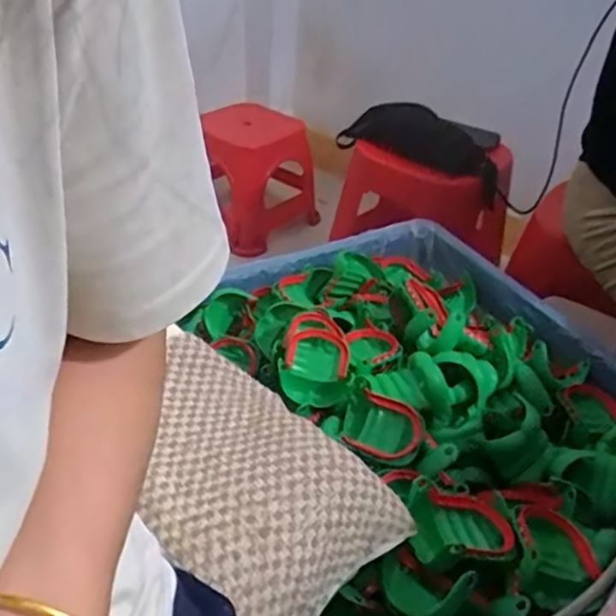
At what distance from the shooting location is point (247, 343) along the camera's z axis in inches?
32.74

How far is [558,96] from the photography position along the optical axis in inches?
48.10

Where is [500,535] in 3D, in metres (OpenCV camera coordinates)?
(0.184, 0.217, 0.589)

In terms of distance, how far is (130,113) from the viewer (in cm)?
25.0

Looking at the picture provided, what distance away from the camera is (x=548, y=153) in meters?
1.205

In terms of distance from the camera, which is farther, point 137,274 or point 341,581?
point 341,581

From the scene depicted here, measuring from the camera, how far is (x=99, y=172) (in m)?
0.245

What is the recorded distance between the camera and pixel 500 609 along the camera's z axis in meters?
0.536

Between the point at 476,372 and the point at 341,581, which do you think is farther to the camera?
the point at 476,372

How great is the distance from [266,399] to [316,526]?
16.3 cm

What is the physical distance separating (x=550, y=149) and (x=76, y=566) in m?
1.169

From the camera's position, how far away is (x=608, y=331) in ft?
3.423

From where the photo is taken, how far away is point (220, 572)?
1.505ft

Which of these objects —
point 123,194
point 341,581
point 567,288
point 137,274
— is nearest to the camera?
point 123,194

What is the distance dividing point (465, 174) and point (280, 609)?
86.0 cm

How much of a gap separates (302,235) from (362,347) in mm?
1085

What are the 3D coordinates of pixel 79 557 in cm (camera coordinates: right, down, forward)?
(-9.8, 10.8, 26.6)

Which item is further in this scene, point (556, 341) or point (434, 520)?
point (556, 341)

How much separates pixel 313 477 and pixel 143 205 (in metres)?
0.320

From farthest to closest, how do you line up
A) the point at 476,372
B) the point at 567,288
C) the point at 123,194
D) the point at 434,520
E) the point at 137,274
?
the point at 567,288 > the point at 476,372 > the point at 434,520 > the point at 137,274 > the point at 123,194

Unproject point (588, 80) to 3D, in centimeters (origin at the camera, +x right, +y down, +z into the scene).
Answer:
(49.5, -40.1, 108.9)

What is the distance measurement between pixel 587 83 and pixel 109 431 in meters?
1.088

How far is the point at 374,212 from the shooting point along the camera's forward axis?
1287 mm
